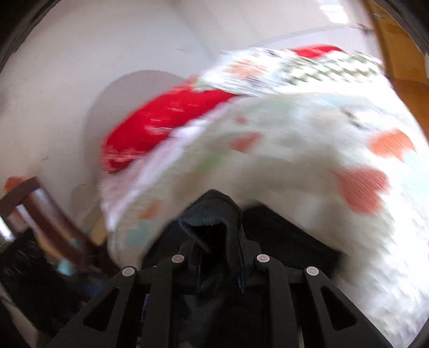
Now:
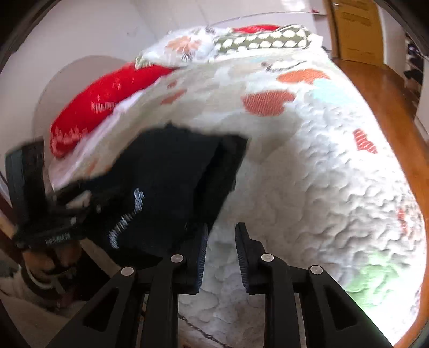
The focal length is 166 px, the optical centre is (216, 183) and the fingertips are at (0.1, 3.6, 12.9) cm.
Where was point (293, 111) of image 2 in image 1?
[394, 214]
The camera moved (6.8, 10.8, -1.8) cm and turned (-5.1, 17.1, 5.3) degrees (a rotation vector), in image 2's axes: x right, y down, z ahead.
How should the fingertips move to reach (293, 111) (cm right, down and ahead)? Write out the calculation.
In image 1: (394, 214)
Lens distortion: too large to triangulate
Depth by eye: about 21.2 cm
Right of the camera: about 11.5 cm
Down from the camera: about -10.9 cm
From the fingertips = (right, down, depth) - fingertips = (11.5, -10.9, 21.2) - (0.1, 3.6, 12.9) = (11.4, -14.5, 8.3) cm
Between the fingers? no
